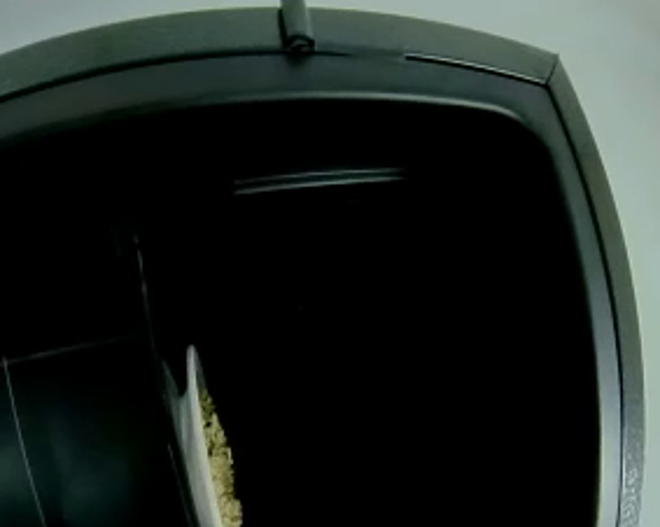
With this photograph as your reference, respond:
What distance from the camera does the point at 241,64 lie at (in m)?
0.09

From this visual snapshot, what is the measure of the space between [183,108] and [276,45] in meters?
0.03

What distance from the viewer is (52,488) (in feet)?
0.85

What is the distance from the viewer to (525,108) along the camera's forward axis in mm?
132

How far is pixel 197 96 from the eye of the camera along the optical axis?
86 millimetres

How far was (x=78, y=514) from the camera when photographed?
0.26m

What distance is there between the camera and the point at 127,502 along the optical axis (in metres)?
0.28

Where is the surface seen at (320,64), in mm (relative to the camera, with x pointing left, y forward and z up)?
(1, 100, 57)

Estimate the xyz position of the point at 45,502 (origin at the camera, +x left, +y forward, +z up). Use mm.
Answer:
(318, 252, -248)

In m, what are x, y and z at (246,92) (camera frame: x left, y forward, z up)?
(0.020, 0.091, 0.045)

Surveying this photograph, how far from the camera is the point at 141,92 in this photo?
8.2cm

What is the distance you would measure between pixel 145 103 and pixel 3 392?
405 millimetres

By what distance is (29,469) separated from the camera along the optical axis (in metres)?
0.26

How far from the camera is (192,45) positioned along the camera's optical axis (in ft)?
0.29
